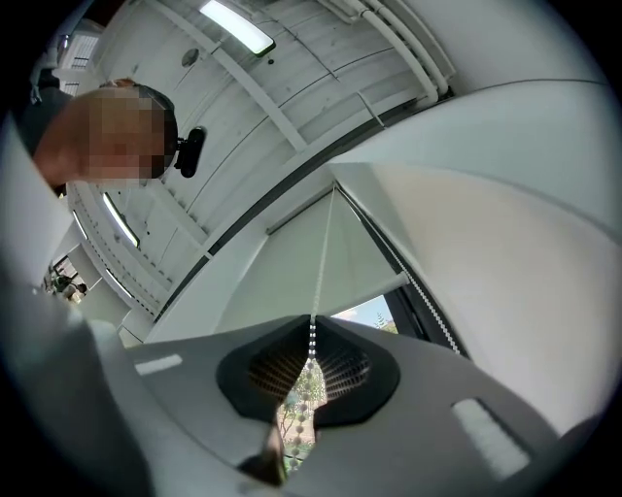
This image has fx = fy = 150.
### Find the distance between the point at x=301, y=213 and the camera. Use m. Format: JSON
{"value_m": 1.1}

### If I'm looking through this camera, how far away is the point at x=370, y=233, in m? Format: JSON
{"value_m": 0.4}

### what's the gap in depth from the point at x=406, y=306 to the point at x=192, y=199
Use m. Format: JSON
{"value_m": 1.2}

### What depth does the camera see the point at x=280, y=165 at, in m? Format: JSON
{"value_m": 1.3}

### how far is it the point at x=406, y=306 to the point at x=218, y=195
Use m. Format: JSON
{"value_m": 1.8}

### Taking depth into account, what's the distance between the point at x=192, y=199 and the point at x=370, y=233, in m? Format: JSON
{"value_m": 2.0}

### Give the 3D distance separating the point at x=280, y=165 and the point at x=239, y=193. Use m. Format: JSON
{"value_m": 0.5}

